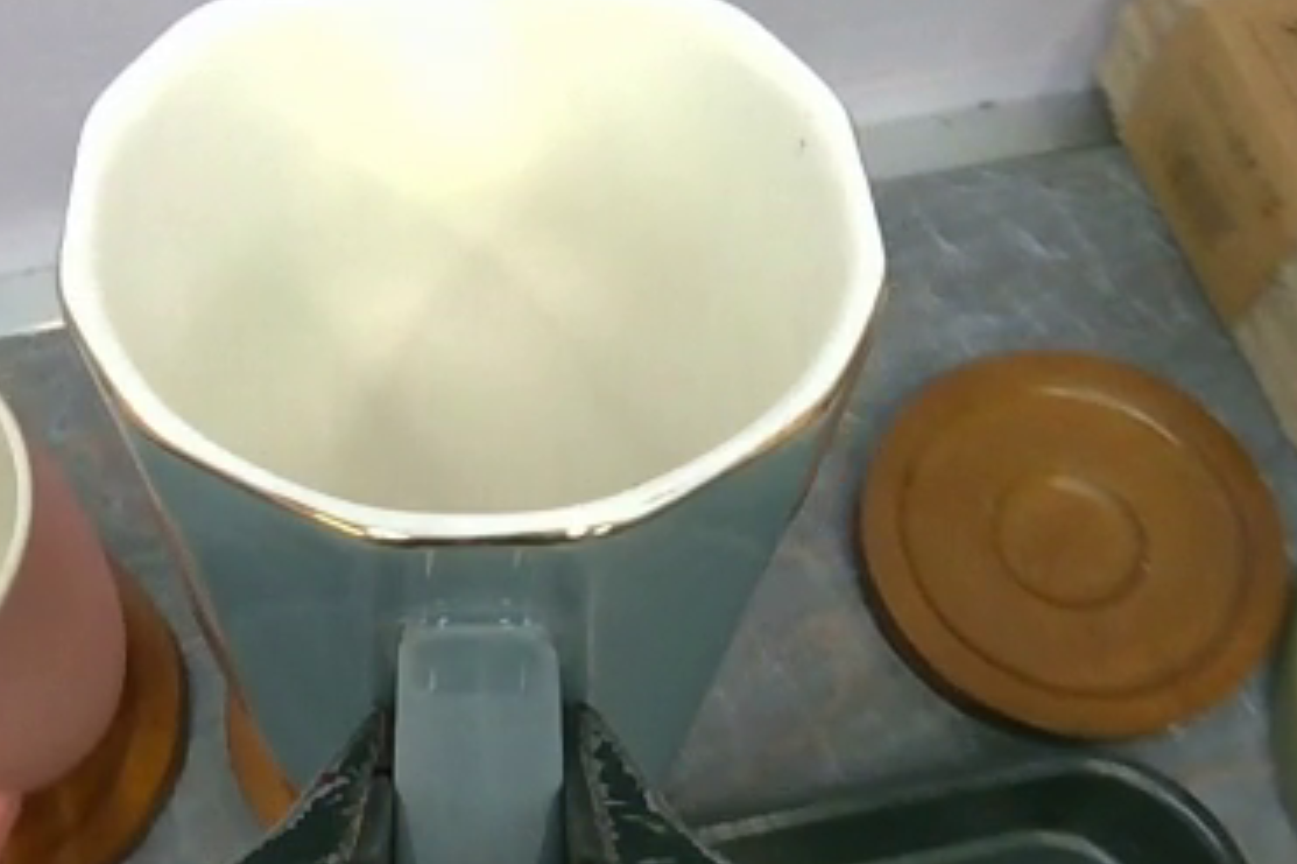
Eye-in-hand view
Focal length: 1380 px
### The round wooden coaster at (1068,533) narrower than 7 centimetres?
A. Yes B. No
B

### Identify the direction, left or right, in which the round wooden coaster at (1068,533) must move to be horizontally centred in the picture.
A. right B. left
B

